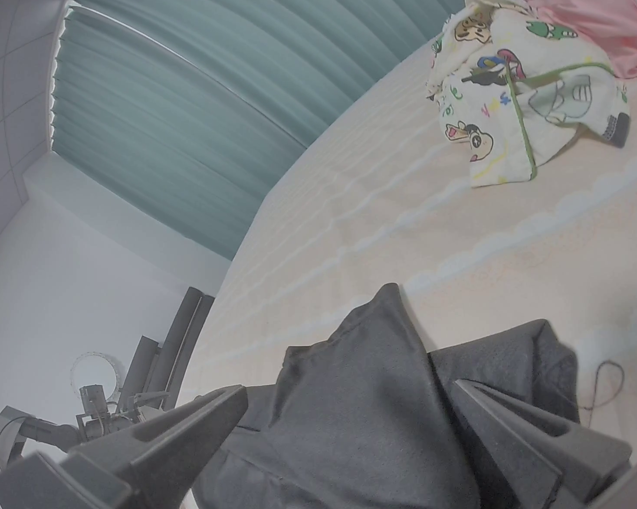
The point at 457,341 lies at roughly 0.10 metres from the camera.
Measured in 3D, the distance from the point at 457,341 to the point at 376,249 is 0.12 metres.
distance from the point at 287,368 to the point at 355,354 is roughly 0.08 metres
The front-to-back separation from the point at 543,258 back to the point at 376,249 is 0.13 metres.
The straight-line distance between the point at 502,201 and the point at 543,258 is 0.06 metres.
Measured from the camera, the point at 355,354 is 0.14 metres away.
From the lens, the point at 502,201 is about 0.12 metres away.
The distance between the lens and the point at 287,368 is 0.19 metres.
